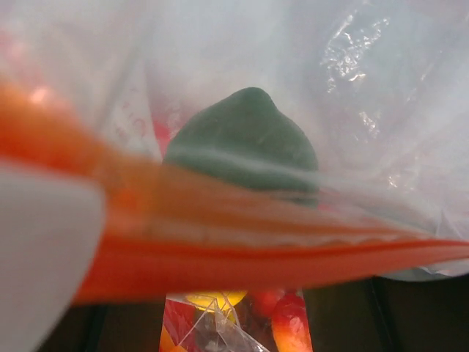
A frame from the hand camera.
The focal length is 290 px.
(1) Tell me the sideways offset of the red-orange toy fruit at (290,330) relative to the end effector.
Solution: That's 58 millimetres right.
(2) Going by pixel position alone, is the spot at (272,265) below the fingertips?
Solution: Yes.
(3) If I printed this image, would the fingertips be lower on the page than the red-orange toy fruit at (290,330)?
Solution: No.
